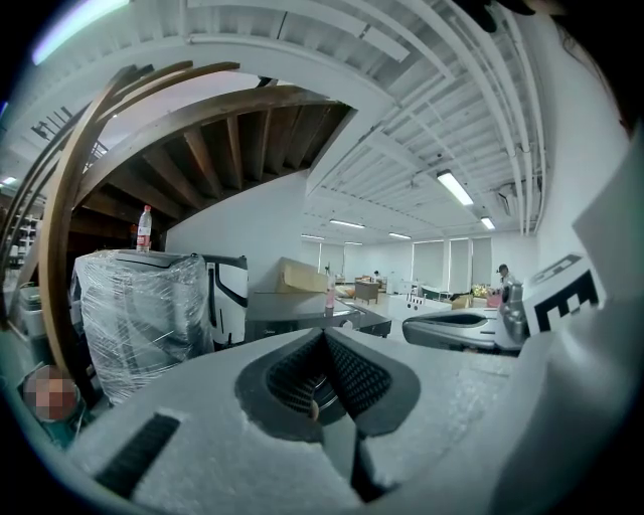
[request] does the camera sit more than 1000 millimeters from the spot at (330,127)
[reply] Yes.
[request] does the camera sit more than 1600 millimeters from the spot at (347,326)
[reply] No.
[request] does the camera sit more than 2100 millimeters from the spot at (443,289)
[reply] Yes.
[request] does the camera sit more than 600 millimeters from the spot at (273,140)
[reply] Yes.
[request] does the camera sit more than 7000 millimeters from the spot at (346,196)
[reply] No.
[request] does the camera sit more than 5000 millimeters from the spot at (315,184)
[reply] No.
